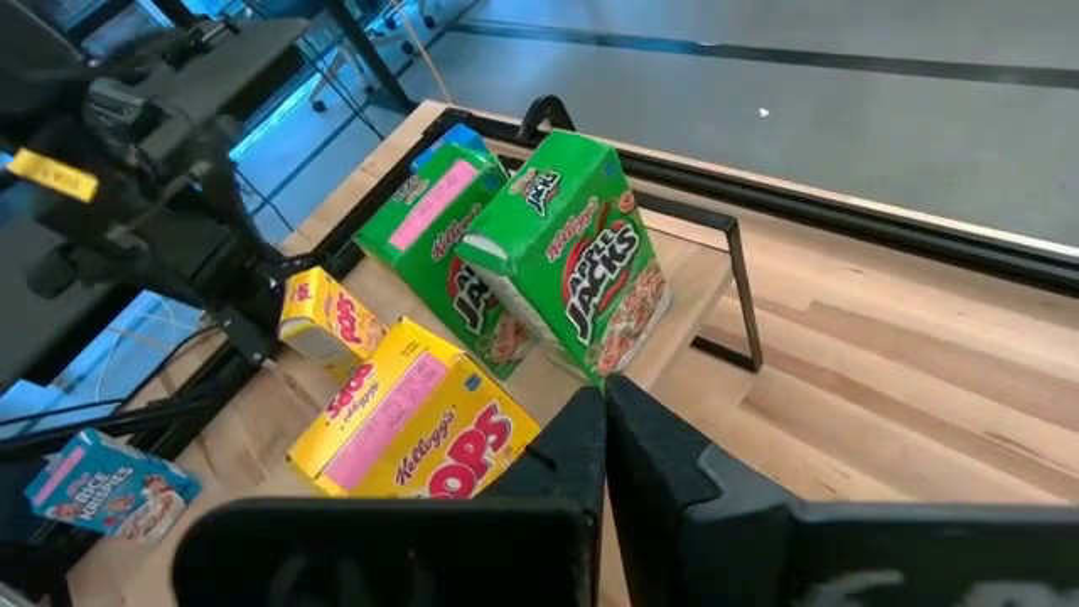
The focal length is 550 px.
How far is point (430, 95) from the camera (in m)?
2.946
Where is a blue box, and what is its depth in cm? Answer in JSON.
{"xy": [107, 488], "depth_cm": 53.5}
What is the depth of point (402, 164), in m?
0.806
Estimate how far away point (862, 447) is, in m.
0.380
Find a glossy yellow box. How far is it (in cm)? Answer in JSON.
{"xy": [327, 327], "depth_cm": 51.2}
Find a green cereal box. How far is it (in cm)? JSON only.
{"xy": [557, 245], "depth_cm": 23.7}
